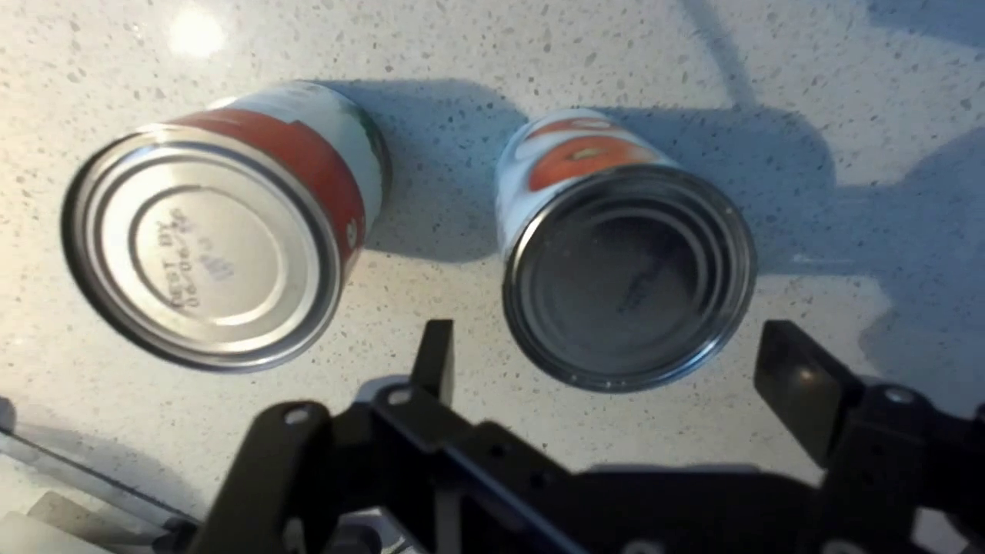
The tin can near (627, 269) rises 4 inches from the counter.
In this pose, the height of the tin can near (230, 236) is 4 inches.
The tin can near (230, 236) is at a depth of 6 inches.
